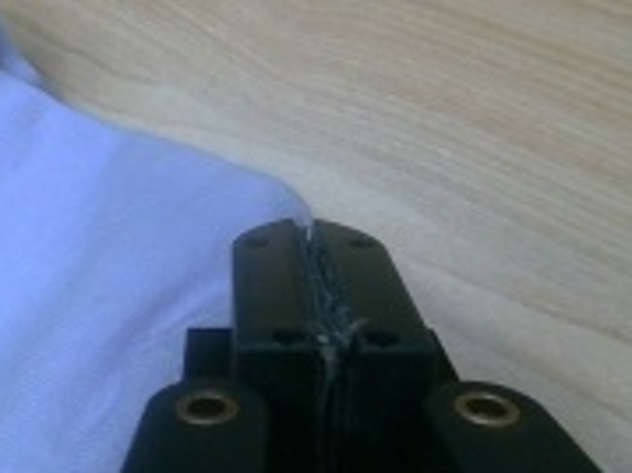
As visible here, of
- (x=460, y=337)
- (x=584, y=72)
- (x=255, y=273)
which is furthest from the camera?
(x=584, y=72)

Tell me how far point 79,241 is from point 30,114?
0.037 metres

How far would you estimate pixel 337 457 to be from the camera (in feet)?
0.260

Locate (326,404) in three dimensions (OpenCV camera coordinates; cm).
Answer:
(0.1, 1.7, 7.9)

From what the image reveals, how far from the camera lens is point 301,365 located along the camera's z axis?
7.6 cm

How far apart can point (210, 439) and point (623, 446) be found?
4.07 inches

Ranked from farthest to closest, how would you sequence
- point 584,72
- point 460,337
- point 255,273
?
1. point 584,72
2. point 460,337
3. point 255,273

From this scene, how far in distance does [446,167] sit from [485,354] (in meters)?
0.043

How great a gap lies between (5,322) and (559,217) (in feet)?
0.385

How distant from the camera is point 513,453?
68 mm

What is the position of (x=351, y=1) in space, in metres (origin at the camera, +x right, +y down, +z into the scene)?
(0.008, -0.059, 0.198)

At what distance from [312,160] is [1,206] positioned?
7.1 cm

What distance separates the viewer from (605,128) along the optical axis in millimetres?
176

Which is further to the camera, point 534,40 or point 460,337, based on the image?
point 534,40

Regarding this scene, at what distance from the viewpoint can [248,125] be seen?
0.599 feet

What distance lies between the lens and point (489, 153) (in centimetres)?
17.5

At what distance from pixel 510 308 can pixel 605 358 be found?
19 mm

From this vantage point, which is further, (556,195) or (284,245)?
(556,195)

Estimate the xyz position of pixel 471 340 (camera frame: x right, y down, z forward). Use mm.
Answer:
(30, 21, 156)

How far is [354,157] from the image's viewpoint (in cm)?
17.7

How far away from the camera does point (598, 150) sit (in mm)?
174

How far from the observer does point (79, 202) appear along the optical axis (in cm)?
16.3

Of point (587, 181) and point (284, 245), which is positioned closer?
point (284, 245)
